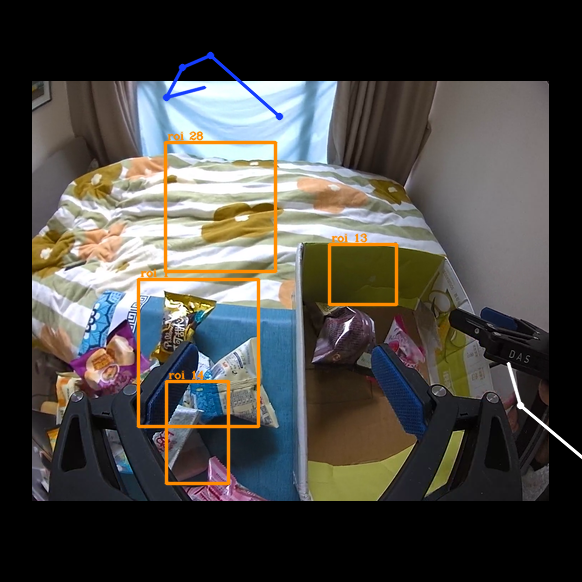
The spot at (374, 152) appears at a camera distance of 105.3 cm.
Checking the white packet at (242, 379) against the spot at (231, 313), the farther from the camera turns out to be the spot at (231, 313).
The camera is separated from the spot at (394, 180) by 113.4 cm.
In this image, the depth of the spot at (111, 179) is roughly 70.2 cm.
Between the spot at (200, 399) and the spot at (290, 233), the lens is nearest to the spot at (200, 399).
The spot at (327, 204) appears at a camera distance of 79.0 cm.
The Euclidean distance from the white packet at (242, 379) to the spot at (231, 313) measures 14.5 cm.
